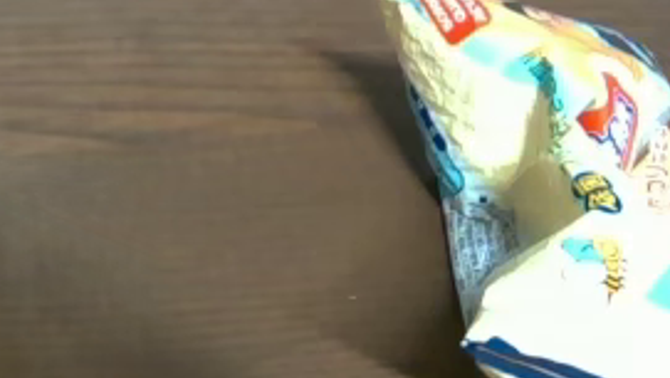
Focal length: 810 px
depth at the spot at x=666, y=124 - 30 cm
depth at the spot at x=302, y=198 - 31 cm
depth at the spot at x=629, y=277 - 21 cm
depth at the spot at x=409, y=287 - 29 cm
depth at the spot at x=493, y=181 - 28 cm
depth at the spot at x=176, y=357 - 25 cm
